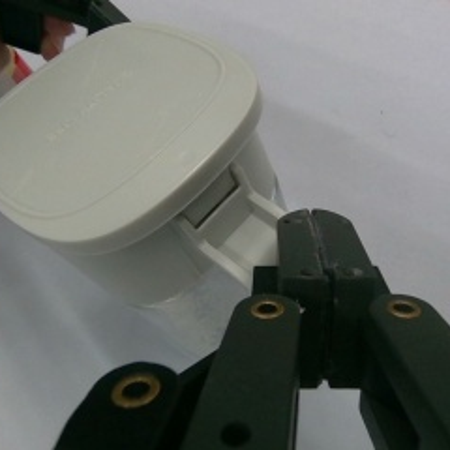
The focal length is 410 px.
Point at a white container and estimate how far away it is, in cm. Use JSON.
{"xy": [117, 162], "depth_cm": 10.5}
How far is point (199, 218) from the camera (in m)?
0.11
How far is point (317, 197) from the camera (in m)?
0.23
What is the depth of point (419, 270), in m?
0.19
